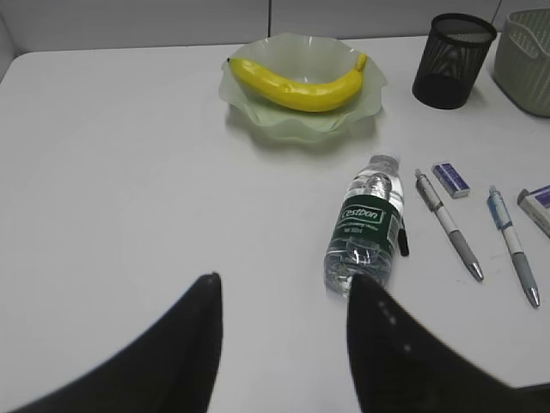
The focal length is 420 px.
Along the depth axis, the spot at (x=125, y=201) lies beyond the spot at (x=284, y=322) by 8.7 cm.
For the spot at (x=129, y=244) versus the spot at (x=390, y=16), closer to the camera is the spot at (x=129, y=244).
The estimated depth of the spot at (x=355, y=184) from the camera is 42.4 cm.
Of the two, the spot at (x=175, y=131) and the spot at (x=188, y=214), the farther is the spot at (x=175, y=131).
